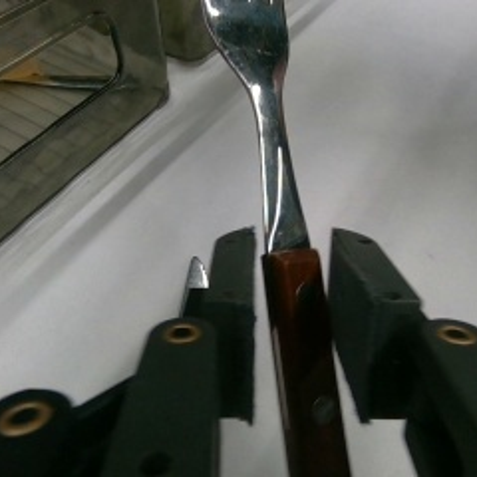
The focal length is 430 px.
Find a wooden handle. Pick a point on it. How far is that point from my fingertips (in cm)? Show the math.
Where the fingertips would meet: pixel (291, 266), depth ≈ 11.4 cm
Wooden handle: pixel (299, 322), depth ≈ 8.9 cm
Forward = object depth - fingertip depth = 8.9 - 11.4 = -2.5 cm
Right of the fingertips ≈ 0.0 cm
Down from the fingertips ≈ 1.0 cm
Distance = √(forward² + right² + down²) = √((-2.5)² + 0.0² + 1.0²) = 2.7 cm
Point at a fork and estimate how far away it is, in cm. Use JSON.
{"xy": [247, 22], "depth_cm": 9.7}
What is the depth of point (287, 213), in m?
0.095
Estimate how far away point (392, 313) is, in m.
0.070
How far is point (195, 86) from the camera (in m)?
0.241
